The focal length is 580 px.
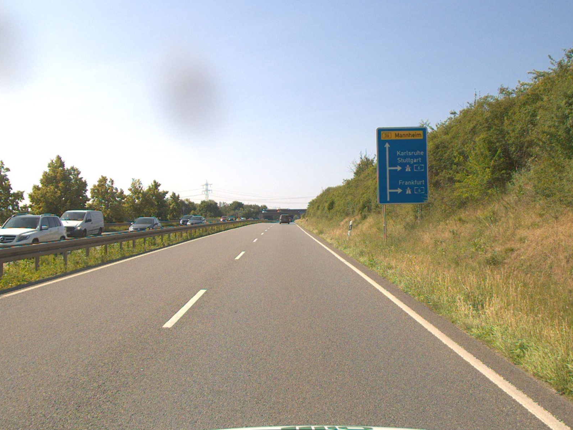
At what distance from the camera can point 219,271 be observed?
15141mm

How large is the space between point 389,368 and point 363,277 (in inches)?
320

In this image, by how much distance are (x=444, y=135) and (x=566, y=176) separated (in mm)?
19821

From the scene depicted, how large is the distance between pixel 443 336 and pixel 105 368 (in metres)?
4.09

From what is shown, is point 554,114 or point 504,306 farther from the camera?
point 554,114

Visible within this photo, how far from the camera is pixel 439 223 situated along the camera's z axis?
24.9 m

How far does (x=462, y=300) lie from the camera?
8967 millimetres

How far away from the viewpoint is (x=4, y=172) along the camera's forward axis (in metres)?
43.2

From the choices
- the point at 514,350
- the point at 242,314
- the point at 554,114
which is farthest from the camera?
the point at 554,114

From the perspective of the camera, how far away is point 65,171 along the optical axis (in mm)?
56833

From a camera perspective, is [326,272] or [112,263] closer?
[326,272]

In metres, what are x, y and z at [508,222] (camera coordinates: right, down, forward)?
(6.86, 0.23, 17.78)

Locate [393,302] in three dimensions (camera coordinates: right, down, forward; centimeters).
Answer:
(185, 145, 1000)

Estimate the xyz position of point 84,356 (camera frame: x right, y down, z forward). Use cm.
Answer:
(-213, 142, 615)

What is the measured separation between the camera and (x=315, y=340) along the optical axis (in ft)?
23.0

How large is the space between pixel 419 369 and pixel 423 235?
19153 millimetres

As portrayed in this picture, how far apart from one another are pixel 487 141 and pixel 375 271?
10.4m

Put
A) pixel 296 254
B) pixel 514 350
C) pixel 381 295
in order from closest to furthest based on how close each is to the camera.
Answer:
1. pixel 514 350
2. pixel 381 295
3. pixel 296 254

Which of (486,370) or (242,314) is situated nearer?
(486,370)

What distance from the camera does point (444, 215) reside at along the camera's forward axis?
24.8 metres

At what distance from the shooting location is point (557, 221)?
572 inches

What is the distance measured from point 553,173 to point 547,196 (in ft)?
2.44

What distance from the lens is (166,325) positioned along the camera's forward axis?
7875 mm
